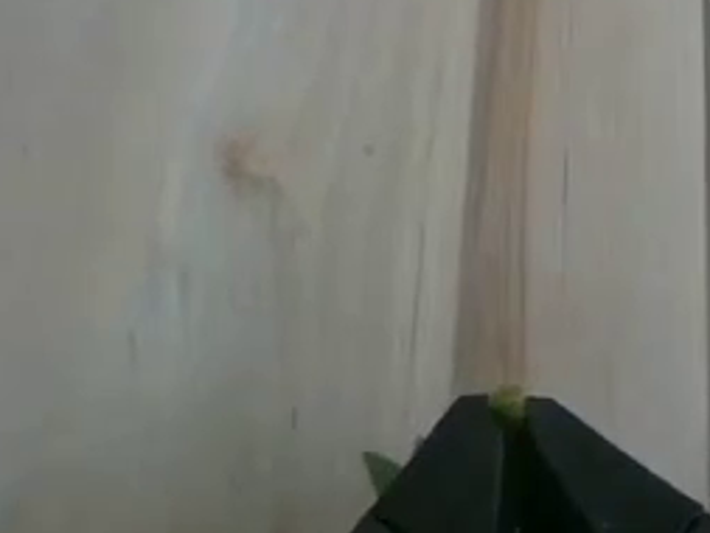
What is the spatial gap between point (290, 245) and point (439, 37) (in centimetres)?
4.3

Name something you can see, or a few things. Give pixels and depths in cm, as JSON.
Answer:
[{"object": "table", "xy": [110, 225], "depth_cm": 12.5}]

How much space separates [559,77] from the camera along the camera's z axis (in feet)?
0.492

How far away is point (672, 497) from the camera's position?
7.7 cm

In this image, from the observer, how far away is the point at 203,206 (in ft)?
0.423

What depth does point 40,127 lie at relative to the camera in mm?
126

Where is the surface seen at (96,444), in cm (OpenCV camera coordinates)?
(-3.2, 2.2, 11.7)

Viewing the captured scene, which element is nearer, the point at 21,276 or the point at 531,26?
the point at 21,276

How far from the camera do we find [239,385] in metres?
0.123

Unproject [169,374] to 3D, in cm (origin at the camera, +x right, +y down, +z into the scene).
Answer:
(-2.4, 1.4, 12.2)

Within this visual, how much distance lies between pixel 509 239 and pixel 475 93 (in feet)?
0.080

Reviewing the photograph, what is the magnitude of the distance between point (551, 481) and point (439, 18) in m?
0.087

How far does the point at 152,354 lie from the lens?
0.400 ft

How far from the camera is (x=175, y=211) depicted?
12.8 centimetres

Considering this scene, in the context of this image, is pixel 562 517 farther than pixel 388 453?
No

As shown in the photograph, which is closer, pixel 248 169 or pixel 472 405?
pixel 472 405

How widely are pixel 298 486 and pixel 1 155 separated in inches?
2.29

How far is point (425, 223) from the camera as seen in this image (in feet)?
0.448
